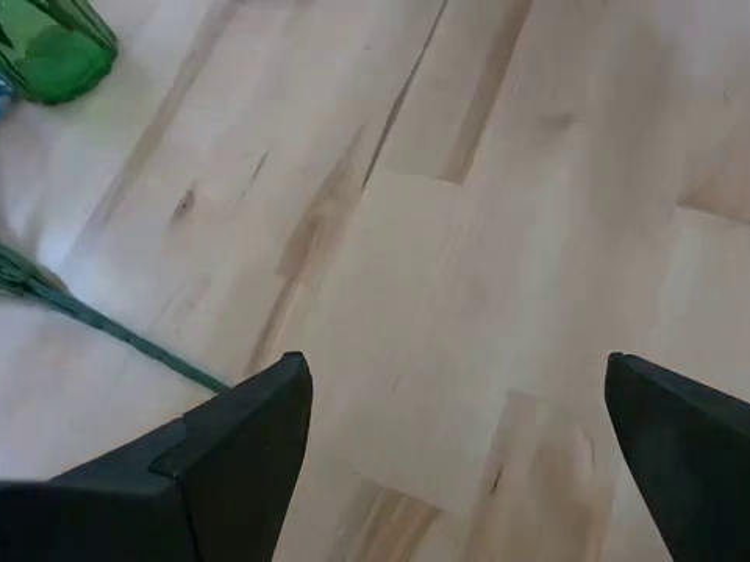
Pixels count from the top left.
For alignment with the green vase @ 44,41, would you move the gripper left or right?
Left, I think.
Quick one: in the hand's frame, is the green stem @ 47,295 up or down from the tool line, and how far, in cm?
Shift 2.9 centimetres down.
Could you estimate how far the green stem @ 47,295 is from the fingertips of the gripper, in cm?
Around 22.2 centimetres to the green stem @ 47,295.
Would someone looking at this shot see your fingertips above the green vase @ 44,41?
No.
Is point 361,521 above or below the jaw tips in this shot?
In the shot, point 361,521 is below the jaw tips.
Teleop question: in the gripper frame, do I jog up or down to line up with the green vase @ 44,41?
It's up in the gripper's frame.
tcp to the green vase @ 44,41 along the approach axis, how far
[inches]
7.6 inches.
